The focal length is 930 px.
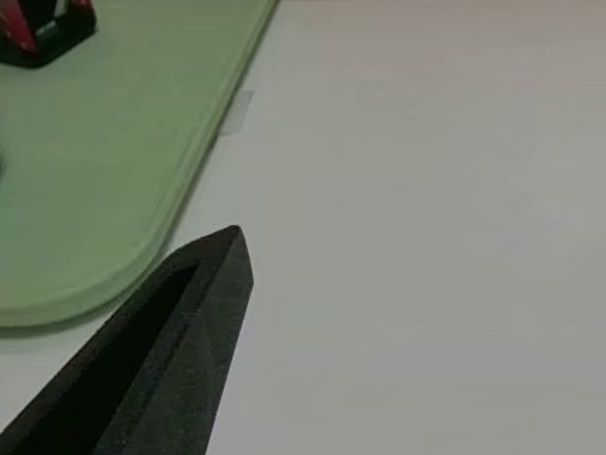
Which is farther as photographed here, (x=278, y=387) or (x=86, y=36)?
(x=86, y=36)

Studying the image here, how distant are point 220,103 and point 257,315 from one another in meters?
0.115

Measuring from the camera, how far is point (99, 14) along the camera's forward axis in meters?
0.457

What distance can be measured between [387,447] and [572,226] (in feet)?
0.334

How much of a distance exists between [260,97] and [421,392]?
17.3cm

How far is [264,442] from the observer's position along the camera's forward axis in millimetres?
241

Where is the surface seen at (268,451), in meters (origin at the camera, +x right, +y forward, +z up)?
(-0.008, 0.239, -0.057)

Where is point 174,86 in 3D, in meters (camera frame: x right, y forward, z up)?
(-0.048, 0.394, 0.055)

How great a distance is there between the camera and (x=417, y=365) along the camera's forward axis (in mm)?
252

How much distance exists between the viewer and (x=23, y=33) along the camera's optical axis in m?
0.411

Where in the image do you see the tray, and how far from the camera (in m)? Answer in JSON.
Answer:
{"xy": [89, 190], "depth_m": 0.343}

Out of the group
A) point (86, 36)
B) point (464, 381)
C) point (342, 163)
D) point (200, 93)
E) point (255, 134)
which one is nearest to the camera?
point (464, 381)

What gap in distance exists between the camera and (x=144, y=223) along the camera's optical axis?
32.4cm

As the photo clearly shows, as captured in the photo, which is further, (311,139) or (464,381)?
(311,139)

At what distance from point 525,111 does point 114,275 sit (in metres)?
0.157

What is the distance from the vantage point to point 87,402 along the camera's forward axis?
94mm

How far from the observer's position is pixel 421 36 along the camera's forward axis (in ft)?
1.326

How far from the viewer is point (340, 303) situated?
0.911 ft
